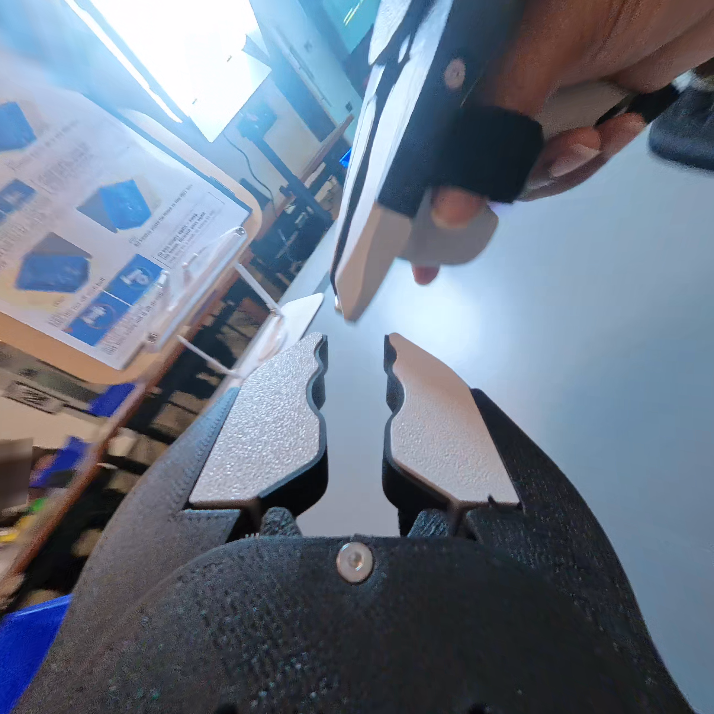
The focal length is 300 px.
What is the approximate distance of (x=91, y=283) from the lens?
0.362 m

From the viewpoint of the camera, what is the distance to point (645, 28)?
0.289 feet

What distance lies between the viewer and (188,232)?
41.7 cm

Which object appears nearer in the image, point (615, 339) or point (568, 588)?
point (568, 588)

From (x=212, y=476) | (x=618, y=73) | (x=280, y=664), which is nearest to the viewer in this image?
(x=280, y=664)

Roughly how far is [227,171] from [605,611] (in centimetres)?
84.3

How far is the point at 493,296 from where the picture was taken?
0.841 feet

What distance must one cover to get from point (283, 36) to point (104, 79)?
552.4cm

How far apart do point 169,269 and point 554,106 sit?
43.5cm

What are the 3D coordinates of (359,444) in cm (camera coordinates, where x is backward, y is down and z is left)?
(-26.3, 7.7, -0.2)

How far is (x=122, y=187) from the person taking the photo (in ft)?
1.288

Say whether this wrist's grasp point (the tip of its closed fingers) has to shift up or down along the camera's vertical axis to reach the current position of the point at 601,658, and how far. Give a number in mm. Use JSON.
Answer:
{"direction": "down", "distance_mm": 49}

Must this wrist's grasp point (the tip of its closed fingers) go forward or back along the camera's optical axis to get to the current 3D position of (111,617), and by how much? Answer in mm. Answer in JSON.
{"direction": "back", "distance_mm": 98}

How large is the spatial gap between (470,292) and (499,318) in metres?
0.048

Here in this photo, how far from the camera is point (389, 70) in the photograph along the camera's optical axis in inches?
4.63

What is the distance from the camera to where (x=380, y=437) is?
251mm

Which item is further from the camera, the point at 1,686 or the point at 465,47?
the point at 1,686

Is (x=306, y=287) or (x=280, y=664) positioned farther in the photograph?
(x=306, y=287)

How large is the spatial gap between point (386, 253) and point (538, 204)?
256mm

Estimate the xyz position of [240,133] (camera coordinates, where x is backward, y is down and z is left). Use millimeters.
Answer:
(-655, -488, 255)

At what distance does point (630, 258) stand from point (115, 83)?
2.250 ft

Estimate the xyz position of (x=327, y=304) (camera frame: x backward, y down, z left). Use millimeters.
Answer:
(-487, -86, 49)

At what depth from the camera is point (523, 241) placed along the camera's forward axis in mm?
268

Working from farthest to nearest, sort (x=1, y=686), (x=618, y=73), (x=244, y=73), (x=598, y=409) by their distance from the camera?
(x=244, y=73), (x=1, y=686), (x=598, y=409), (x=618, y=73)

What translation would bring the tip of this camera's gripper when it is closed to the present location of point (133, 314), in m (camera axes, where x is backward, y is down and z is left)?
(-0.229, -0.044, 0.278)

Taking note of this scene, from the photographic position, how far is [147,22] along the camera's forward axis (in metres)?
0.410

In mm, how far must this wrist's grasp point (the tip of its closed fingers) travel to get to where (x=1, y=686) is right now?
466
